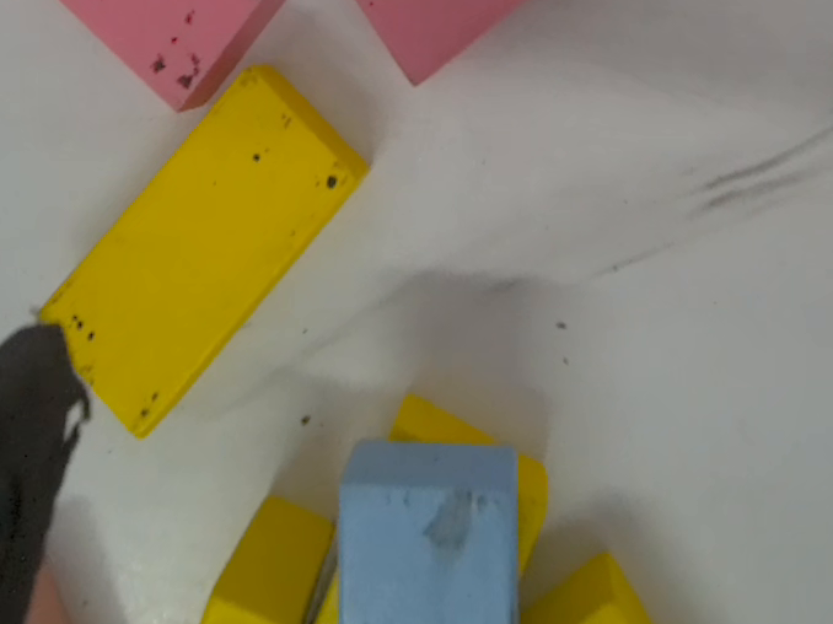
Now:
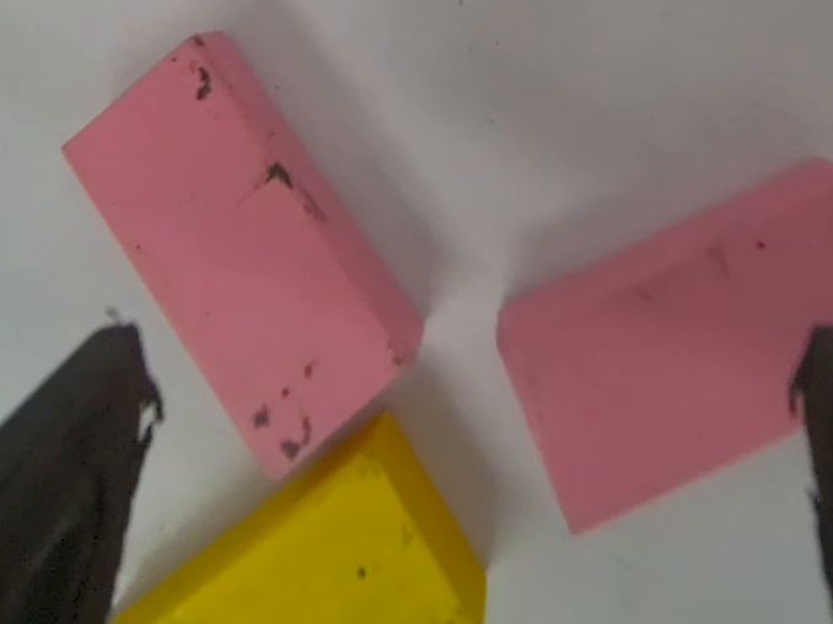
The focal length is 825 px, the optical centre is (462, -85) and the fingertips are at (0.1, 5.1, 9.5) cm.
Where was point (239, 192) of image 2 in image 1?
out of view
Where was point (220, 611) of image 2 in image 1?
[148, 216]
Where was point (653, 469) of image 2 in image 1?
[465, 20]
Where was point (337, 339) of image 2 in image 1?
out of view
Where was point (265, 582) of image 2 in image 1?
[182, 183]
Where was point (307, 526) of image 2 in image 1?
[208, 133]
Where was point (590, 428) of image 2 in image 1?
out of view
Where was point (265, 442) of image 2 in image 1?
[165, 82]
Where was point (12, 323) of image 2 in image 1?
out of view
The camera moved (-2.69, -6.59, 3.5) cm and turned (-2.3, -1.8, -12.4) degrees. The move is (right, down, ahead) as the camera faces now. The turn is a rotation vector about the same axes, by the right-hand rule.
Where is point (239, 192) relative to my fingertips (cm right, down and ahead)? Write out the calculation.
Match in image 1: out of view, so can't triangulate
Estimated depth: about 13.5 cm
Right of the camera: about -3.6 cm
Down from the camera: about 4.2 cm
Offset = (right, down, depth) - fingertips = (-3.6, 4.2, 13.5) - (0.1, 5.1, 9.5) = (-3.7, -0.9, 4.0) cm
Would closing now pinch that exact spot? no
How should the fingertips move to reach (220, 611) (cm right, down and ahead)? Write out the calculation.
Match in image 1: (148, 216)
Lens distortion: small
With the camera's turn undone = (148, 216) rotated by (2.3, 1.8, 12.4) degrees = (129, 106)
Shift in y = 106 - 611 = -505 px
Pixels from centre = 106 - (-85) = 191 px
Depth = (focal length * move down - pixels from centre * move ahead) / shift = (825 * (-6.59) - 191 * 3.5) / (-505) = (-5436.75 - 668.5) / (-505) = -6105.25 / (-505) = 12.1 cm
Right of the camera: about -3.5 cm
Down from the camera: about 9.5 cm
Offset = (right, down, depth) - fingertips = (-3.5, 9.5, 12.1) - (0.1, 5.1, 9.5) = (-3.6, 4.4, 2.6) cm
Would closing now pinch that exact spot? no
